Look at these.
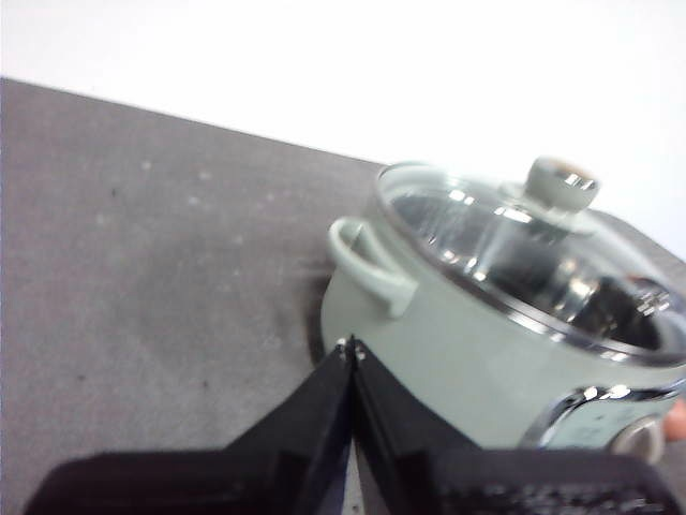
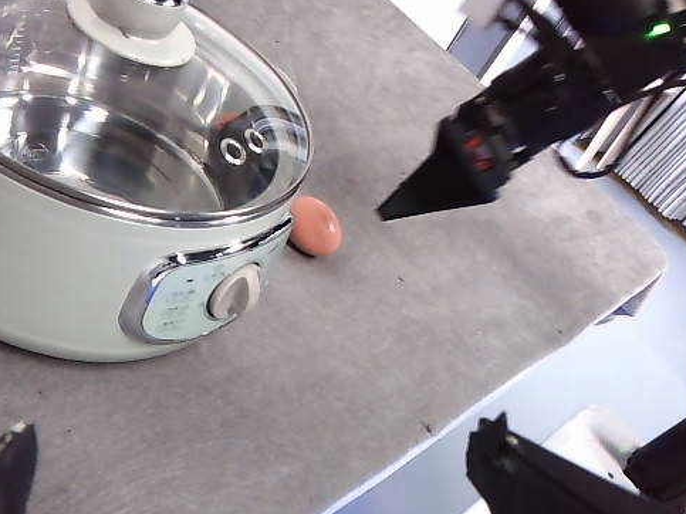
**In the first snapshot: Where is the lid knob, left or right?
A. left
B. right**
B

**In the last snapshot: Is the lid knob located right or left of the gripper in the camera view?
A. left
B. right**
A

